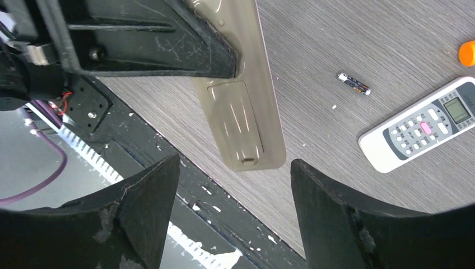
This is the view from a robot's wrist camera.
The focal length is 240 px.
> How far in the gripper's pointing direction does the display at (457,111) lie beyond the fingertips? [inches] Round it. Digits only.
4
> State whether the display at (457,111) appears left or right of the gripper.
right
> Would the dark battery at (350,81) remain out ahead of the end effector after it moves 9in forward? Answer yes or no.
No
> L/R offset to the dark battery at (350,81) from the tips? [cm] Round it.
14 to the right
